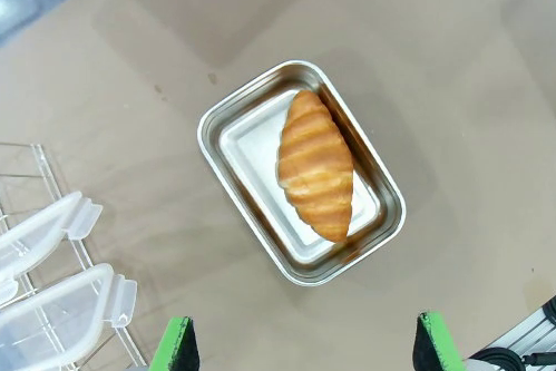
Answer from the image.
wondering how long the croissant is 12 cm
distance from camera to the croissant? 36 cm
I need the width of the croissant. 7 cm
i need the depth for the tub 37 cm
